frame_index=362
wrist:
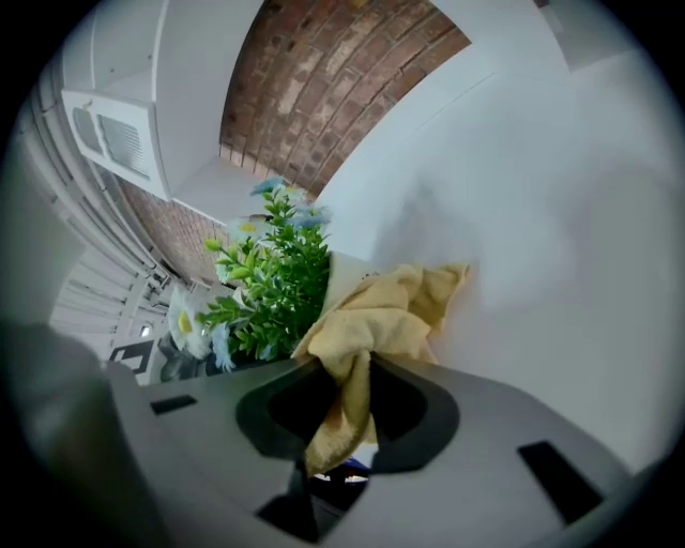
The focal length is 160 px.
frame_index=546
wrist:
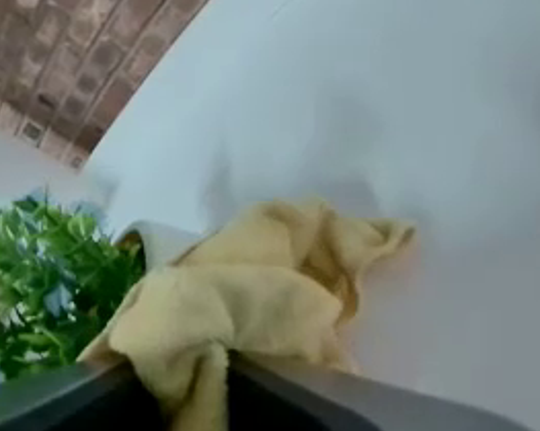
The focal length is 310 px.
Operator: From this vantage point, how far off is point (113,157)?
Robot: 54.6 cm
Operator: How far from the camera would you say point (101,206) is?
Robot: 56.5 cm
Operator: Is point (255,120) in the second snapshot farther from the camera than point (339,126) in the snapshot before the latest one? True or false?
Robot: false
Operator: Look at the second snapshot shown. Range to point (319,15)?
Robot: 31.1 cm
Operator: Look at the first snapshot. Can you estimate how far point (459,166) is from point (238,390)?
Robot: 30.2 cm
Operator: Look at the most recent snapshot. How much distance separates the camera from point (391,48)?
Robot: 21.9 cm
